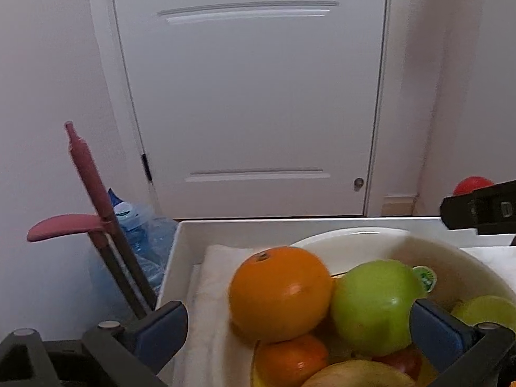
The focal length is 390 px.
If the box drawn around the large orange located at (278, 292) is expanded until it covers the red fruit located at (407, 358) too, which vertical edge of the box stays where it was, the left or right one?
Left.
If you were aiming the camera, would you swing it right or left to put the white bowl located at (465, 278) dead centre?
Right.
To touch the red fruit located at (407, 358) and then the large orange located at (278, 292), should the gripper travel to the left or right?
Left.
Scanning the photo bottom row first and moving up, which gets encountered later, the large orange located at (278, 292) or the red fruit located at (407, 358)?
The large orange.
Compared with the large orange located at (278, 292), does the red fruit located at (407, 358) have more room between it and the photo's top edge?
Yes.
